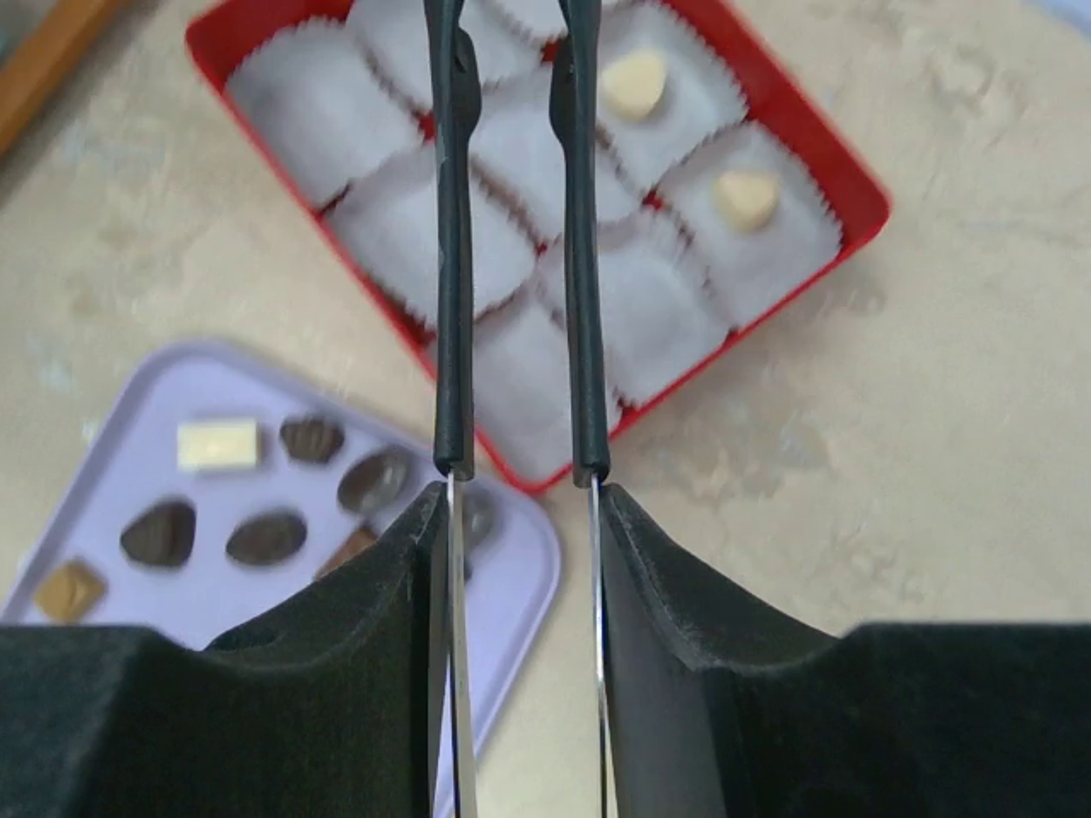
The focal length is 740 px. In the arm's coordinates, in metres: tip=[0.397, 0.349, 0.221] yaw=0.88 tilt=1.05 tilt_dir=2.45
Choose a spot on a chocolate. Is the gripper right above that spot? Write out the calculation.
Chocolate: at (266, 541)
Where the gripper would land: (527, 520)
Gap right in the image ≈ -0.118 m
Gap up in the image ≈ -0.009 m
Image right, in the arm's axes = (cos(yaw), sin(yaw)) = (cos(0.88), sin(0.88)) = (0.637, 0.771)
Image up, in the arm's axes = (-sin(yaw), cos(yaw)) = (-0.771, 0.637)
Move = gap right × image right + gap up × image up = -0.118 × (0.637, 0.771) + (-0.009) × (-0.771, 0.637) = (-0.068, -0.097) m
Target = tip + move = (0.397, 0.349) + (-0.068, -0.097) = (0.329, 0.252) m
Distance to move = √((-0.068)² + (-0.097)²) = 0.118 m
Lined up (within 0.02 m)? 0.118 ≥ 0.02, so no
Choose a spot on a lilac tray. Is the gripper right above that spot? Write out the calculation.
Lilac tray: at (196, 382)
Where the gripper would land: (527, 520)
Gap right in the image ≈ -0.158 m
Gap up in the image ≈ 0.064 m
Image right, in the arm's axes = (cos(yaw), sin(yaw)) = (cos(0.88), sin(0.88)) = (0.637, 0.771)
Image up, in the arm's axes = (-sin(yaw), cos(yaw)) = (-0.771, 0.637)
Move = gap right × image right + gap up × image up = -0.158 × (0.637, 0.771) + 0.064 × (-0.771, 0.637) = (-0.150, -0.081) m
Target = tip + move = (0.397, 0.349) + (-0.150, -0.081) = (0.247, 0.268) m
Distance to move = √((-0.150)² + (-0.081)²) = 0.170 m
Lined up (within 0.02 m)? 0.170 ≥ 0.02, so no
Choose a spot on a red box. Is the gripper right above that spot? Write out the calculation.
Red box: at (842, 178)
Where the gripper would land: (527, 520)
Gap right in the image ≈ 0.138 m
Gap up in the image ≈ 0.148 m
Image right, in the arm's axes = (cos(yaw), sin(yaw)) = (cos(0.88), sin(0.88)) = (0.637, 0.771)
Image up, in the arm's axes = (-sin(yaw), cos(yaw)) = (-0.771, 0.637)
Move = gap right × image right + gap up × image up = 0.138 × (0.637, 0.771) + 0.148 × (-0.771, 0.637) = (-0.026, 0.201) m
Target = tip + move = (0.397, 0.349) + (-0.026, 0.201) = (0.371, 0.550) m
Distance to move = √((-0.026)² + 0.201²) = 0.203 m
Lined up (within 0.02 m)? 0.203 ≥ 0.02, so no
